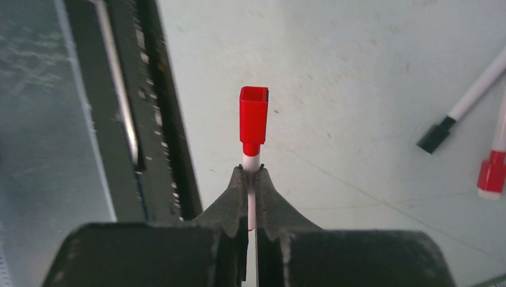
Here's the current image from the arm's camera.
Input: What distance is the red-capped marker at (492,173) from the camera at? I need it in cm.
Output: 20.4
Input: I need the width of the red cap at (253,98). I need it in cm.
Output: 1.2
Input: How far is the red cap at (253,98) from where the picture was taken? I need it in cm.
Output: 11.2
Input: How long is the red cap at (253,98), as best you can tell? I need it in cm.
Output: 3.3
